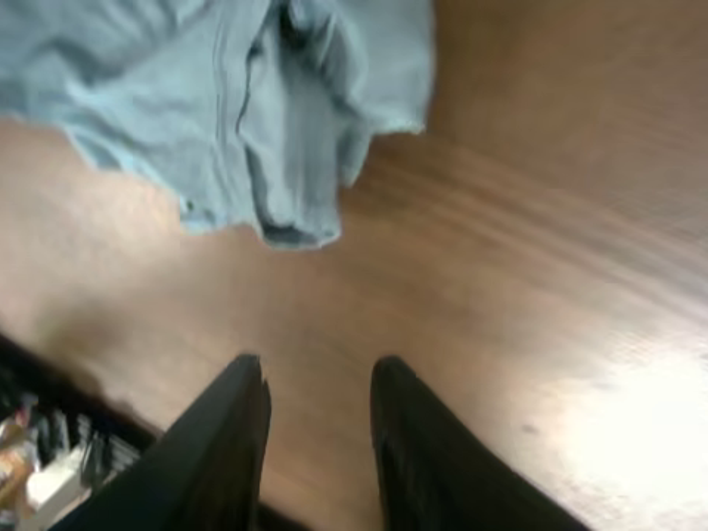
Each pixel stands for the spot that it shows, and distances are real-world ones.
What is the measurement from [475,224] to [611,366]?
9.7cm

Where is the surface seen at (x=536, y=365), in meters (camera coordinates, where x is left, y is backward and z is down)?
(-0.096, -0.260, 0.052)

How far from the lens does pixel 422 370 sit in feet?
0.951

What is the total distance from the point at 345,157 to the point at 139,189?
0.543 feet

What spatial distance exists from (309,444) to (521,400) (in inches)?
6.47

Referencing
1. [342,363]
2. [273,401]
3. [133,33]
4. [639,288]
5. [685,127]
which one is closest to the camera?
[685,127]

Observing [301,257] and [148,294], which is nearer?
[301,257]

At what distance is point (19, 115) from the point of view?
1.023ft

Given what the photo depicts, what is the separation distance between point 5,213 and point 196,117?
0.254 metres

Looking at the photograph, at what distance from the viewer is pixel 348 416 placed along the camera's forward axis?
330 mm

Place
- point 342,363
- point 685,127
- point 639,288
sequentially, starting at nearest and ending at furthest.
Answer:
1. point 685,127
2. point 639,288
3. point 342,363

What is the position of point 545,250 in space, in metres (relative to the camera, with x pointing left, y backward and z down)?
(-0.090, -0.233, -0.007)

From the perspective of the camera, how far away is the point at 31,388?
0.454 metres

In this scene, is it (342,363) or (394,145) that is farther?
(342,363)

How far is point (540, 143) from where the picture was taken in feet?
0.701

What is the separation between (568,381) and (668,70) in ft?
0.495

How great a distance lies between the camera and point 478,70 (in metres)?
0.210

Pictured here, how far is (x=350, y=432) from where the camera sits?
13.23 inches

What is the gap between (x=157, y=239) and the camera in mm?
329

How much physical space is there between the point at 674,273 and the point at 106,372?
43.7cm

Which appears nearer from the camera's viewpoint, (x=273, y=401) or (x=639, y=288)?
(x=639, y=288)

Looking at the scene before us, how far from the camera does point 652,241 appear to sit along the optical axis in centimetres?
21.4

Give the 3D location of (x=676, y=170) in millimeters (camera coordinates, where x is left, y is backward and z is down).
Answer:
(-128, -200, -38)
